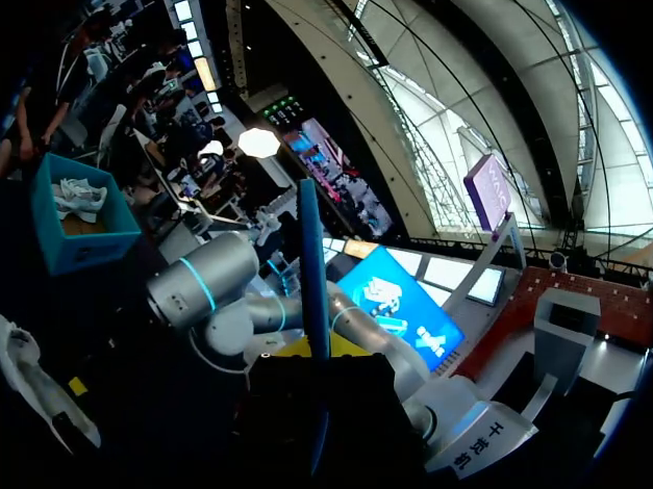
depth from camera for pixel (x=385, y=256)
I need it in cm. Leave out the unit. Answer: 167
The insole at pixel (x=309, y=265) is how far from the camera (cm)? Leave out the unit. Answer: 8
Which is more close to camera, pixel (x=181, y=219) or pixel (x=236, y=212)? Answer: pixel (x=181, y=219)
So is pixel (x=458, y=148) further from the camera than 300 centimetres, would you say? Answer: Yes.
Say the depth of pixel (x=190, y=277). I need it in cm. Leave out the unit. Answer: 26
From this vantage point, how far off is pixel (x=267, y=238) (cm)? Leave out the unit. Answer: 356
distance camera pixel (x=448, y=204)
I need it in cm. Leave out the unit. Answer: 489
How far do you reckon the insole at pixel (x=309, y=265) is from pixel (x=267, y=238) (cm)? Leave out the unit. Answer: 362
